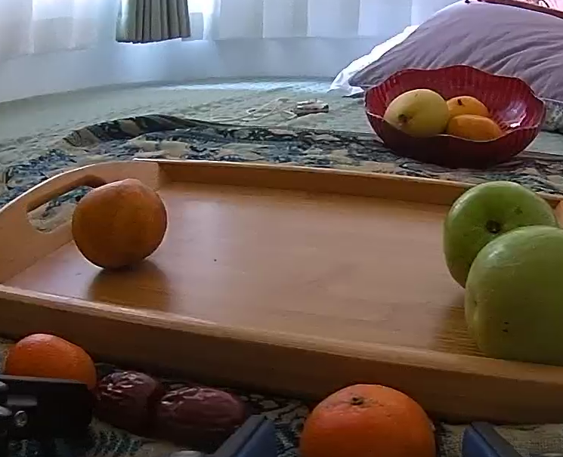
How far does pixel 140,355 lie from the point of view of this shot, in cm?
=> 21.5 centimeters, roughly.
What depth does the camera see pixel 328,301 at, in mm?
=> The camera is 265 millimeters from pixel 328,301.
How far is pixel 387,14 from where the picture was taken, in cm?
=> It's about 167.5 centimeters away.
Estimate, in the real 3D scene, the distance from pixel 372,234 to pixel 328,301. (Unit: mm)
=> Roughly 96 millimeters.
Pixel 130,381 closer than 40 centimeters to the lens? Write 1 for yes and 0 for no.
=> 1
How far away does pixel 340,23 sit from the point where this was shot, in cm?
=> Maybe 173.5 centimeters.
